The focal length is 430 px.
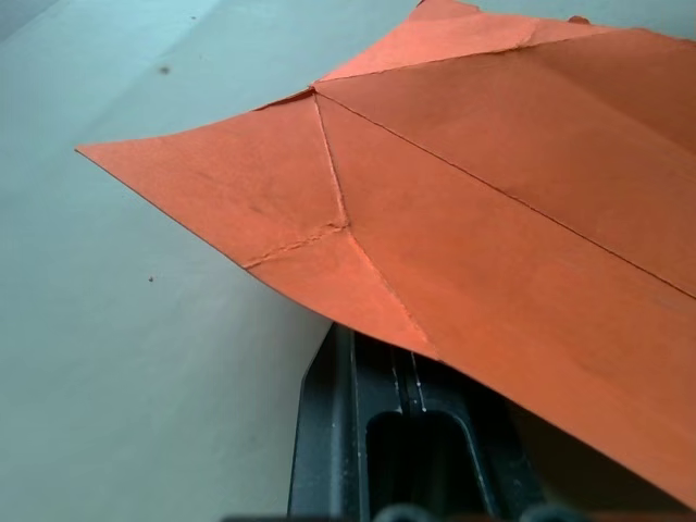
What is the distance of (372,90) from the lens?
0.11 m

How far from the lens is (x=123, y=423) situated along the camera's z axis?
89mm

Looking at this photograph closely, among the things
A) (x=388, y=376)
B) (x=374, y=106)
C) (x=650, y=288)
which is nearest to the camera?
(x=388, y=376)

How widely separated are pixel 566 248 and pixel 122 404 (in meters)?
0.10

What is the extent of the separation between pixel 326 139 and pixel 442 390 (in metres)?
0.06

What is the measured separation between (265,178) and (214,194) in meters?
0.01

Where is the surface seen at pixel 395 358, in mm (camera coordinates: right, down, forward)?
(7, 15, 65)

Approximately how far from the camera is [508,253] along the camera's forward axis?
8.4cm

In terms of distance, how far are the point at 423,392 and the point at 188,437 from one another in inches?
2.09

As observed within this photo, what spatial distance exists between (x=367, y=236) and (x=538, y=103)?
0.220ft

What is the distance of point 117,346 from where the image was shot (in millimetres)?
98

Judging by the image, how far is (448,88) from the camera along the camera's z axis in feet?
0.38

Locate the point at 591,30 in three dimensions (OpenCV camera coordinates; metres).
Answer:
(0.069, -0.065, 0.120)

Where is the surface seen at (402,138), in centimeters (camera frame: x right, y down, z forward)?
(1.4, -3.0, 10.5)

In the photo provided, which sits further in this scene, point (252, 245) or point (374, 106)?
point (374, 106)

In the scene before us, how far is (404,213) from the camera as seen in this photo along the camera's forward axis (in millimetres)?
89

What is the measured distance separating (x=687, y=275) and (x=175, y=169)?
0.10m

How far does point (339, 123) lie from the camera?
106 mm

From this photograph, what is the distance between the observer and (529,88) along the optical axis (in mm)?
115

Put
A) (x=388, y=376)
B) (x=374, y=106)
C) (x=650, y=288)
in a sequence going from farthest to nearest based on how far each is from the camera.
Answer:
(x=374, y=106) → (x=650, y=288) → (x=388, y=376)

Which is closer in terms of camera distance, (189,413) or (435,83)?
(189,413)

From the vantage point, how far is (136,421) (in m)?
0.09
